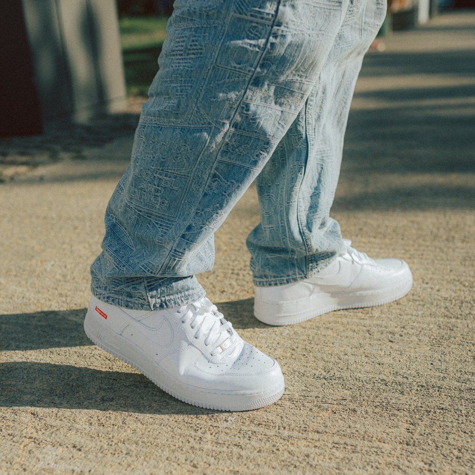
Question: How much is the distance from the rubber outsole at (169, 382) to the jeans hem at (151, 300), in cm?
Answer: approximately 11.5 centimeters

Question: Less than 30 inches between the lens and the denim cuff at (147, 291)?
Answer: no

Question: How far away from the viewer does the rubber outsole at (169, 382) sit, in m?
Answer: approximately 1.057 meters

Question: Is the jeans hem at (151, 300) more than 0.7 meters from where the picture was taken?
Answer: yes

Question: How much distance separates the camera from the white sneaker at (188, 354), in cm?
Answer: approximately 105.4 centimeters

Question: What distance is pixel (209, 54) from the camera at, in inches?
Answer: approximately 36.4 inches

